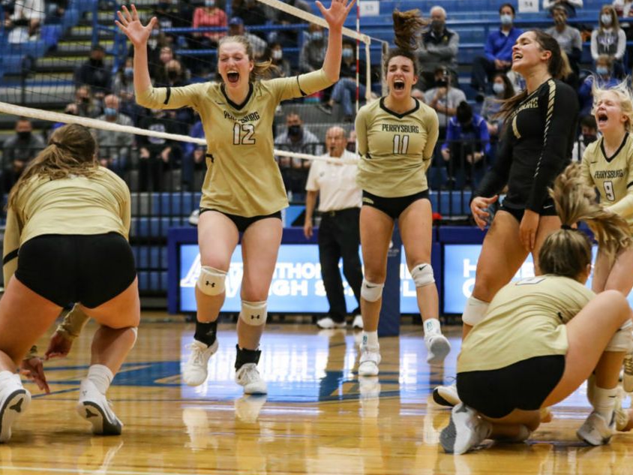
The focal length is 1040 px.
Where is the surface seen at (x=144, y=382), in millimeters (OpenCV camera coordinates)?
(-1014, 853, 6152)

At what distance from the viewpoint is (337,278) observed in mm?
10463

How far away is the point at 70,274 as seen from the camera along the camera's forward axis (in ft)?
13.6

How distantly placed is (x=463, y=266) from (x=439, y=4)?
6.99m

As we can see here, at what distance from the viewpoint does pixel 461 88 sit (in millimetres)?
15124

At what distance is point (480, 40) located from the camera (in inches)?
639

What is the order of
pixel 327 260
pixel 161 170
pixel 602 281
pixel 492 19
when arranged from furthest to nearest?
pixel 492 19 > pixel 161 170 > pixel 327 260 > pixel 602 281

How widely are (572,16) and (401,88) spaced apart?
987 cm

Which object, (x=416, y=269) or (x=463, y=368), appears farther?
(x=416, y=269)

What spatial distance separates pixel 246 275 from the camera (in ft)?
17.8

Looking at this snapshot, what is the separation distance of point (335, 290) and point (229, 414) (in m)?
5.71

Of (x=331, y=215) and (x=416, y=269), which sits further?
(x=331, y=215)

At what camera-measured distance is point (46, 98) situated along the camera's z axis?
50.7ft

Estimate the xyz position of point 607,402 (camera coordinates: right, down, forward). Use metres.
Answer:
(1.12, 0.64, 4.02)

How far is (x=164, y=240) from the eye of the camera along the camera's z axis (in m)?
13.0

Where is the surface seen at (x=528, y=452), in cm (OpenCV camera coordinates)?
(79, 80, 387)

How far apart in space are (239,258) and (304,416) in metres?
6.51

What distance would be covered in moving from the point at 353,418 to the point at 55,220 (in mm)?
1593

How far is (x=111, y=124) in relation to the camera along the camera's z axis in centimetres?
616

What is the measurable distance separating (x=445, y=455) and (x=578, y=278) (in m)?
0.87

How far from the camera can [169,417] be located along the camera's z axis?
189 inches

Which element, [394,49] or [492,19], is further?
[492,19]

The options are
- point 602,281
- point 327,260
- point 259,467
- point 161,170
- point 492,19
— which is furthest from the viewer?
point 492,19
